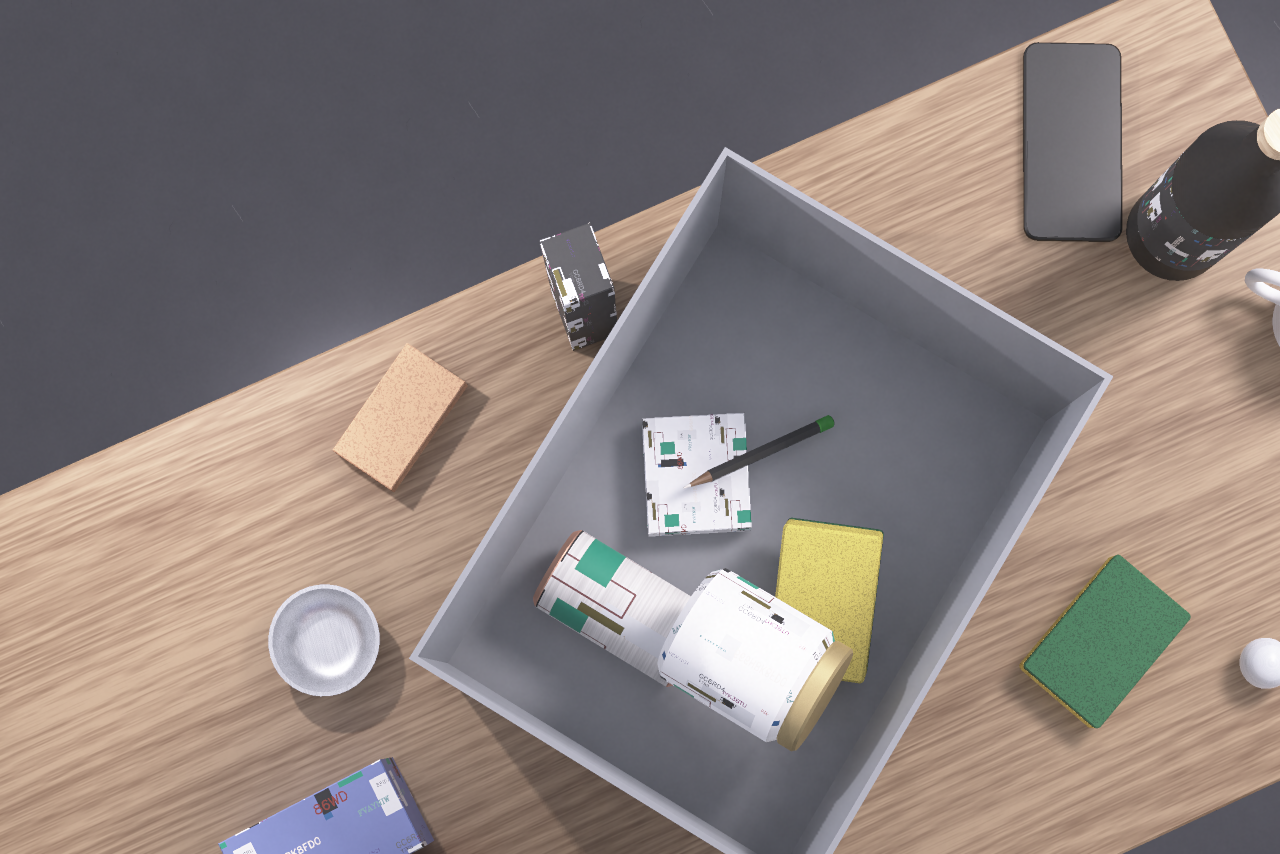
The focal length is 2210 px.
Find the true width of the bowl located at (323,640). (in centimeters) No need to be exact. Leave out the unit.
8

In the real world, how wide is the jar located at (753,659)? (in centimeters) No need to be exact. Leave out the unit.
12

